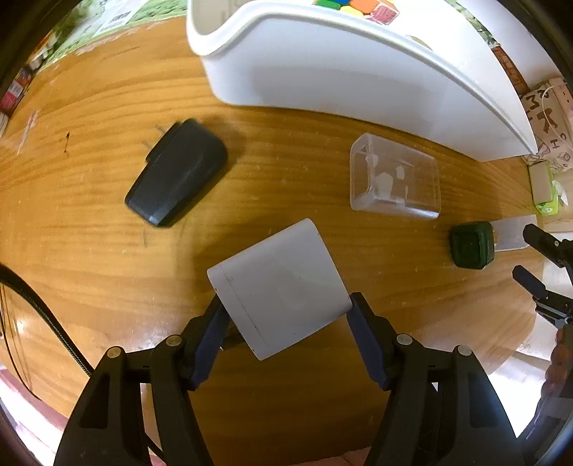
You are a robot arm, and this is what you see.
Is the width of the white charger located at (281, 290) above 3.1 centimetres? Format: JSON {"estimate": true}
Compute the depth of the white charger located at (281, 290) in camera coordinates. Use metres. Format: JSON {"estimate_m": 0.097}
